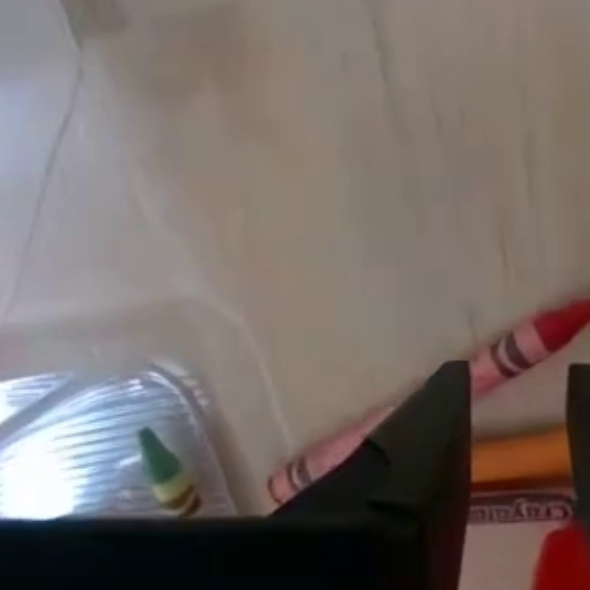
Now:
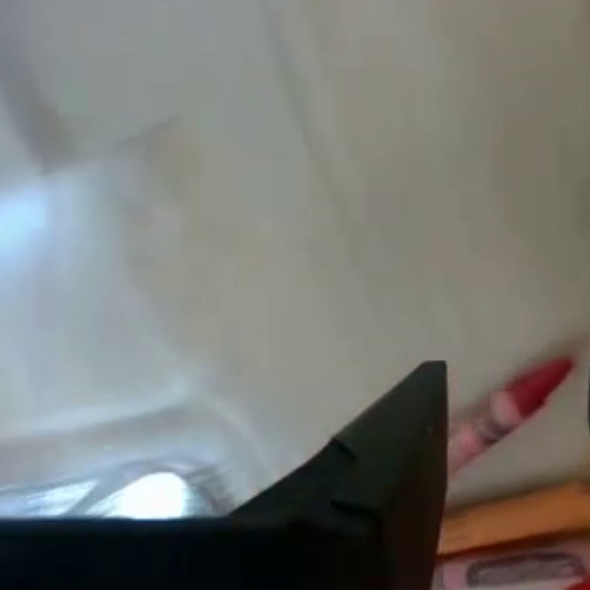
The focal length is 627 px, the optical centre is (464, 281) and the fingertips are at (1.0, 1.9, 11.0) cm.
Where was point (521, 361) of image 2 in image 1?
[550, 298]
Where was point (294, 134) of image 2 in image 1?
[361, 34]
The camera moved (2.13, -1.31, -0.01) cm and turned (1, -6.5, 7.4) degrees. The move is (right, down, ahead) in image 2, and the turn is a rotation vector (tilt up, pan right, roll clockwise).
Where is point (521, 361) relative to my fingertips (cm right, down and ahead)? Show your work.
Same point in image 1: (550, 298)
Lens distortion: small
With the camera's turn undone = (550, 298) rotated by (-1, 6.5, -7.4) degrees = (626, 293)
Shift in x = 626 − 521 = 105 px
Pixels from centre = 626 − 464 = 162 px
Depth = (focal length × move right − pixels from centre × move ahead) / shift = (627 × 2.13 − 162 × (-0.01)) / 105 = (1335.51 − (-1.62)) / 105 = 1337.13 / 105 = 12.7 cm
Right of the camera = (x − centre x) × depth / focal length = (521 − 464) × 12.7 / 627 = 1.2 cm
Down from the camera = (y − centre y) × depth / focal length = (361 − 281) × 12.7 / 627 = 1.6 cm
From the fingertips = (right, down, depth) − fingertips = (1.2, 1.6, 12.7) − (1.0, 1.9, 11.0) = (0.2, -0.3, 1.7) cm
Between the fingers? no
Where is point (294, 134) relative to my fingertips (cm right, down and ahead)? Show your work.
Same point in image 1: (361, 34)
Lens distortion: small
With the camera's turn undone = (361, 34) rotated by (-1, 6.5, -7.4) degrees = (404, 60)
Shift in x = 404 − 294 = 110 px
Pixels from centre = 404 − 464 = -60 px
Depth = (focal length × move right − pixels from centre × move ahead) / shift = (627 × 2.13 − (-60) × (-0.01)) / 110 = (1335.51 − 0.6) / 110 = 1334.91 / 110 = 12.1 cm
Right of the camera = (x − centre x) × depth / focal length = (294 − 464) × 12.1 / 627 = -3.3 cm
Down from the camera = (y − centre y) × depth / focal length = (134 − 281) × 12.1 / 627 = -2.8 cm
From the fingertips = (right, down, depth) − fingertips = (-3.3, -2.8, 12.1) − (1.0, 1.9, 11.0) = (-4.3, -4.7, 1.1) cm
Between the fingers? no
